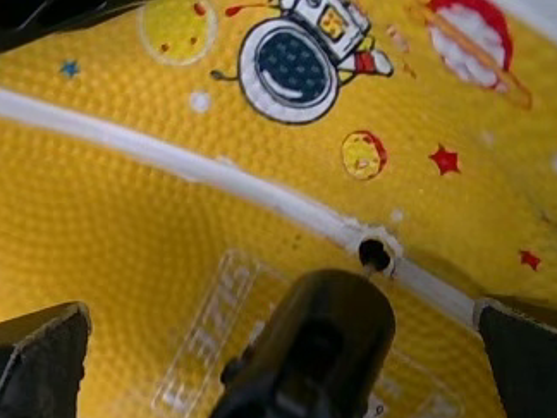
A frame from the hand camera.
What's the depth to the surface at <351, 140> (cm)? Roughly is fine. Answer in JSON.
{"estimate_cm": 11}
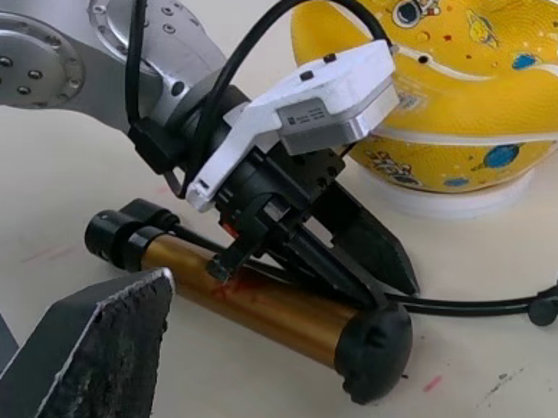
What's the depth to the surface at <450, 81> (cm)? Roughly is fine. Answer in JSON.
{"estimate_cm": 29}
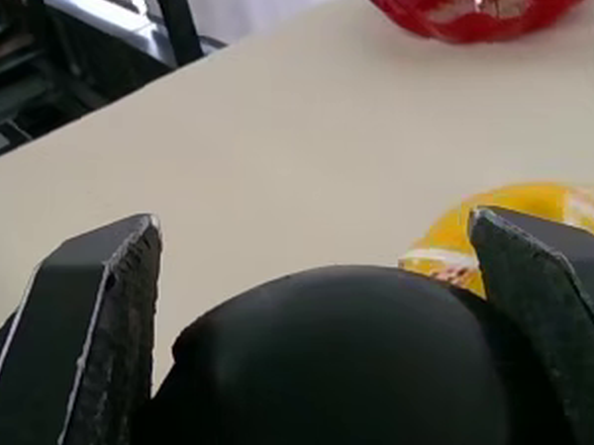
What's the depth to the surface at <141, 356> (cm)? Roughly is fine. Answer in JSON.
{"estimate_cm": 9}
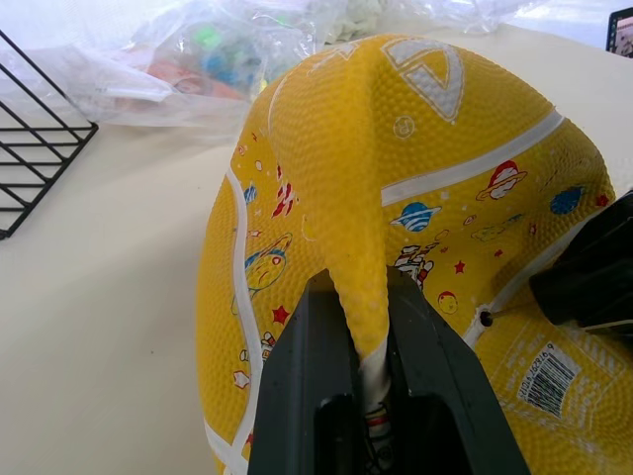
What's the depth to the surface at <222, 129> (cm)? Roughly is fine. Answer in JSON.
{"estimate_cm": 36}
